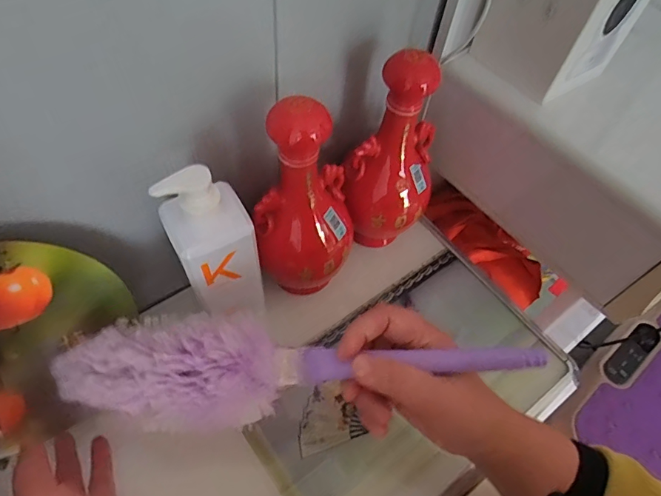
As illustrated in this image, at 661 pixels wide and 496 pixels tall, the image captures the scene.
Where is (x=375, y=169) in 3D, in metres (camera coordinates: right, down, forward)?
(0.044, -0.077, 0.437)

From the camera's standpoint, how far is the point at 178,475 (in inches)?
16.82

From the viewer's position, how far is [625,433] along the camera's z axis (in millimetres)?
840

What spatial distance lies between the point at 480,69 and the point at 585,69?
95 mm

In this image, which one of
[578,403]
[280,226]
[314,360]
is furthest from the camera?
[578,403]

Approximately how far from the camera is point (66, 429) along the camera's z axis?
0.393m

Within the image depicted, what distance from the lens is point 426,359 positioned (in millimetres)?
299

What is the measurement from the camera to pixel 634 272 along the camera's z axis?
397 millimetres

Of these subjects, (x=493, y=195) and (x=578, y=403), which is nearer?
(x=493, y=195)

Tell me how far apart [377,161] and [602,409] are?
0.740m

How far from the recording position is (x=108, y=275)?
34.6 centimetres

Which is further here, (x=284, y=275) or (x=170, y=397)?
(x=284, y=275)

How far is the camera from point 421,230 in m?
0.553

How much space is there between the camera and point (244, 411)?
31.5 cm

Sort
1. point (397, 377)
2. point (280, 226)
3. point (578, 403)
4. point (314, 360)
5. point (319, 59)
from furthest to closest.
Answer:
point (578, 403) > point (319, 59) > point (280, 226) > point (314, 360) > point (397, 377)

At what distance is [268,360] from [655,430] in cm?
85.0

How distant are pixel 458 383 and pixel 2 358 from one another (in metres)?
0.321

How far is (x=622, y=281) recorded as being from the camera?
41.3 cm

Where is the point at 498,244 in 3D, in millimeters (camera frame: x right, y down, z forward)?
(219, -4, 587)

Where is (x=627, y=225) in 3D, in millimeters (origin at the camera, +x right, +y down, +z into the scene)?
(248, -19, 376)

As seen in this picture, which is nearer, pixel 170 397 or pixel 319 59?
pixel 170 397

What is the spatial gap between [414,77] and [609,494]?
0.331 meters

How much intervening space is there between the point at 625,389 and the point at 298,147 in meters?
0.835
